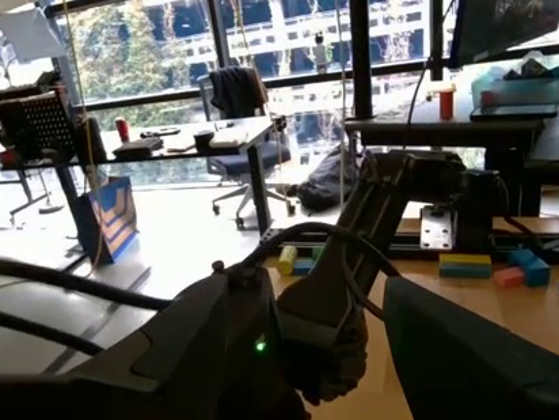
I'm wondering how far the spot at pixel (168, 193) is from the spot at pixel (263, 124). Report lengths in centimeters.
Roughly 164.1cm.

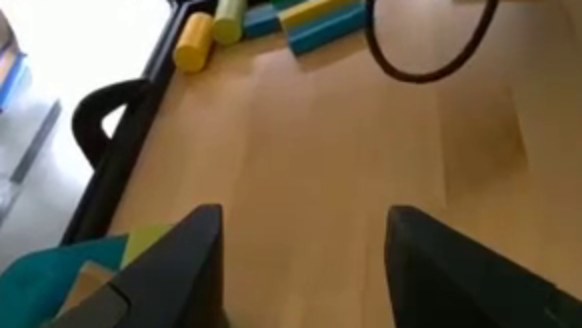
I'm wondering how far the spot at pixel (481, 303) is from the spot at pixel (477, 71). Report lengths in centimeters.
Roughly 41.8cm.

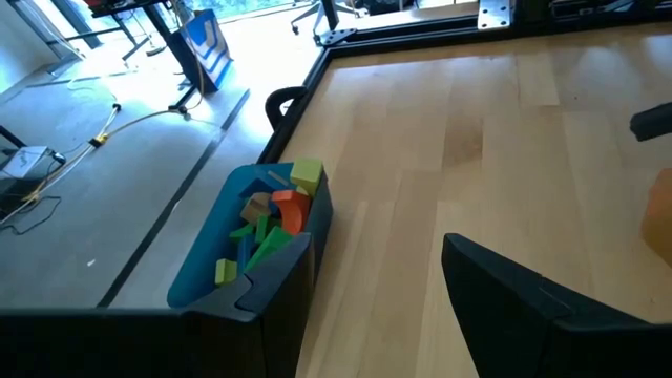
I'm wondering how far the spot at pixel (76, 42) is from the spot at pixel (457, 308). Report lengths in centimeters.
Roughly 516.2cm.

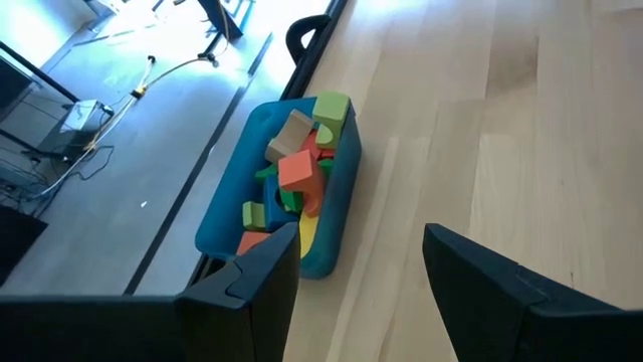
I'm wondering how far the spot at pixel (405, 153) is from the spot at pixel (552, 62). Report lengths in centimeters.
Roughly 18.3cm.

